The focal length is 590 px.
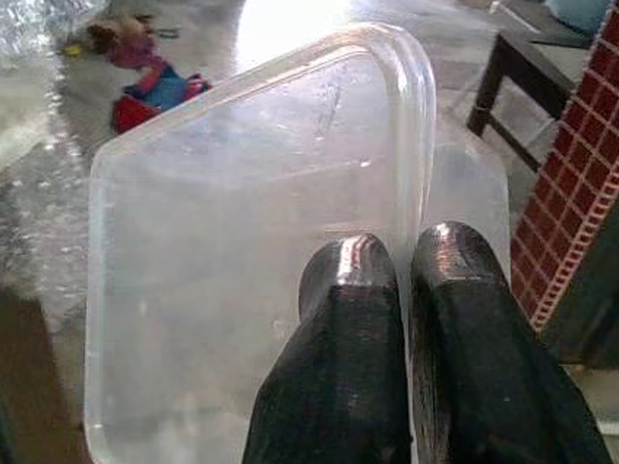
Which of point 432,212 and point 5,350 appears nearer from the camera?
point 432,212

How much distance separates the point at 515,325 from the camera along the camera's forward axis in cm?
6.9

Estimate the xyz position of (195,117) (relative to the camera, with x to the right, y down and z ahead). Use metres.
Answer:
(-0.028, -0.028, 0.147)

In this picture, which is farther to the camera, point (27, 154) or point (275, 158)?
point (27, 154)

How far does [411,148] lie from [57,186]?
0.256 m

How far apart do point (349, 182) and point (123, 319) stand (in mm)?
94

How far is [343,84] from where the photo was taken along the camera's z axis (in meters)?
0.119

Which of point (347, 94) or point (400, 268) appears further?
point (347, 94)

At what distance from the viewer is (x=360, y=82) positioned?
0.116 m

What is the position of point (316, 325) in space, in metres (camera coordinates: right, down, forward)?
(0.001, 0.011, 0.070)

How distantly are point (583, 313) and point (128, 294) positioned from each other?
0.986m

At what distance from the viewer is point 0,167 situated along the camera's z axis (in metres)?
0.280

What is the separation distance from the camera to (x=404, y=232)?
0.098m

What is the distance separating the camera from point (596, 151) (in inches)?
33.78

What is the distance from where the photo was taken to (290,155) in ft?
0.448

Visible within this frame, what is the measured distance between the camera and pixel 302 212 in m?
0.138

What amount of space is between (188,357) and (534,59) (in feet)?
4.175
